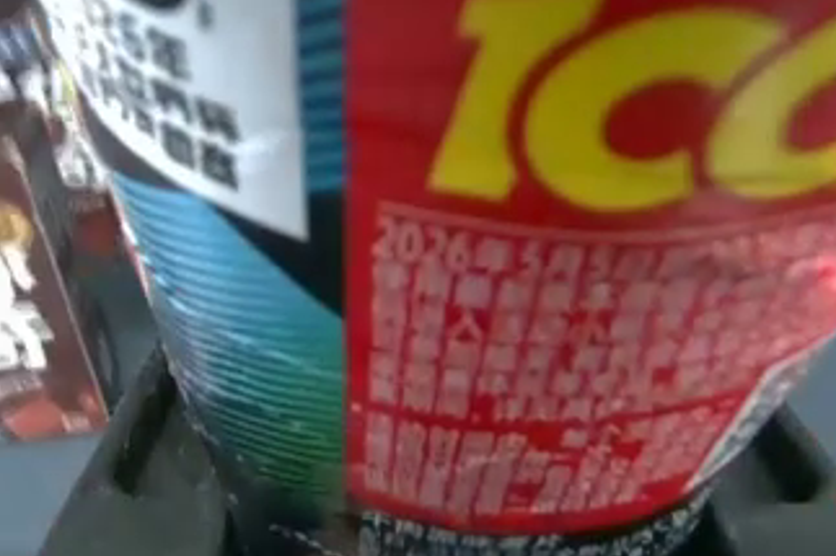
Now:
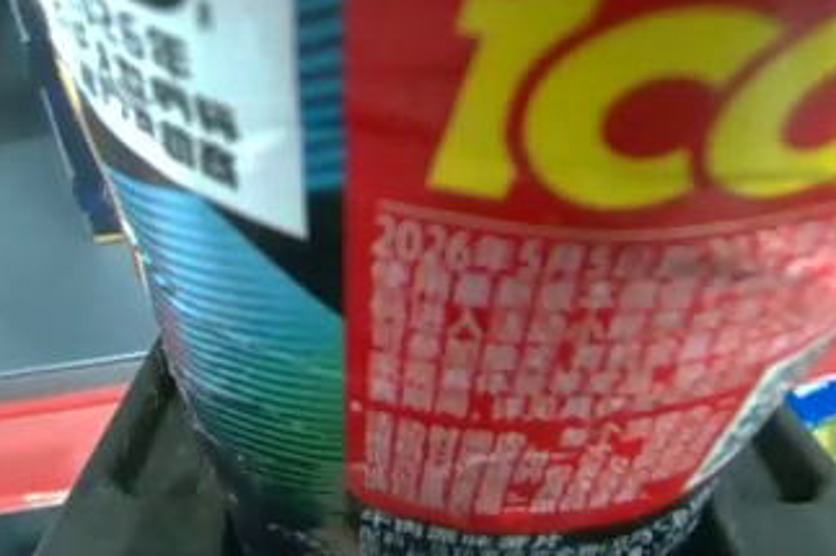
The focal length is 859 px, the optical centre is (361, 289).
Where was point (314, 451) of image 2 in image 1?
on the gripper
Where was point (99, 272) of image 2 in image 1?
hidden
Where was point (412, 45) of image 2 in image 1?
on the gripper
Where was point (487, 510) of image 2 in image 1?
on the gripper
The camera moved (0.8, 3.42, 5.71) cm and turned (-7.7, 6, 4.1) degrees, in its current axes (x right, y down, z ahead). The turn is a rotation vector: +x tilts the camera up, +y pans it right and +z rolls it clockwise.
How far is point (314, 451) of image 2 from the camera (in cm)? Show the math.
Same point in image 1: it moves with the camera, so can't triangulate
Estimated depth ~ 6.1 cm
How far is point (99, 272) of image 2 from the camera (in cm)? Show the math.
Same point in image 1: hidden, so can't triangulate
Estimated depth ~ 31.3 cm
